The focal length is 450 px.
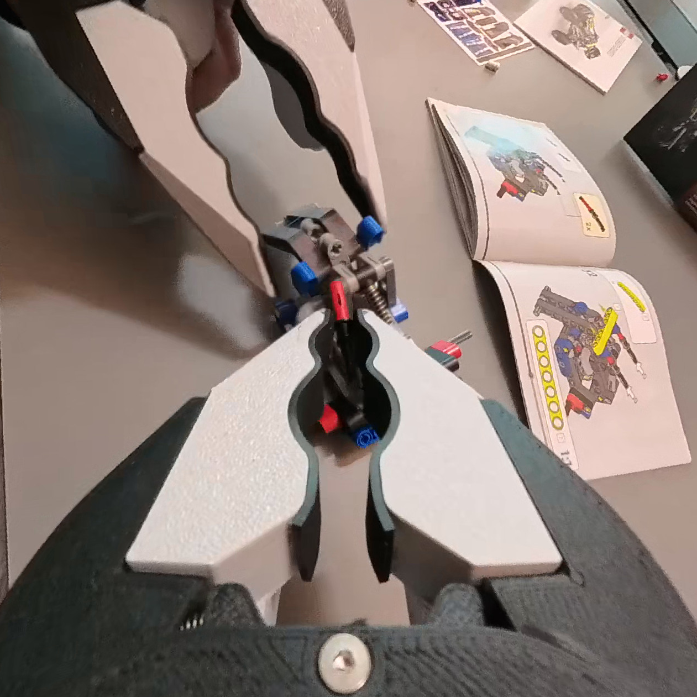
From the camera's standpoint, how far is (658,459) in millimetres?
242

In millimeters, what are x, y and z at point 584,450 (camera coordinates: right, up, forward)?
(122, -52, 229)

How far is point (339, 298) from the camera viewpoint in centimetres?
15.1

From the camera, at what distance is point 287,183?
0.25m

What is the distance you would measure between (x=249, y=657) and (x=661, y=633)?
2.02 inches

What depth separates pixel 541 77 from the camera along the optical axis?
1.249ft

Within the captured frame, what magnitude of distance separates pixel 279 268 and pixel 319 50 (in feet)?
0.29

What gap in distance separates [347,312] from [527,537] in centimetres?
9.9

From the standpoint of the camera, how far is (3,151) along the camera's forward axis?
0.20 meters

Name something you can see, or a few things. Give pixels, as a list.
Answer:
- red-tipped black pin (337, 301)

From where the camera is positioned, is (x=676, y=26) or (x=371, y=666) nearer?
(x=371, y=666)

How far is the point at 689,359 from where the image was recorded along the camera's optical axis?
0.29 meters

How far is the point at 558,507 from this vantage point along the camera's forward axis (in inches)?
2.82

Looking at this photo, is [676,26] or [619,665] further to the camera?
[676,26]

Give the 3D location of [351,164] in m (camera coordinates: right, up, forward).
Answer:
(0.001, 0.069, 0.167)

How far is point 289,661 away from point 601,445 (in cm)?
23.2

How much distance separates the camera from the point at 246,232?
0.515 feet
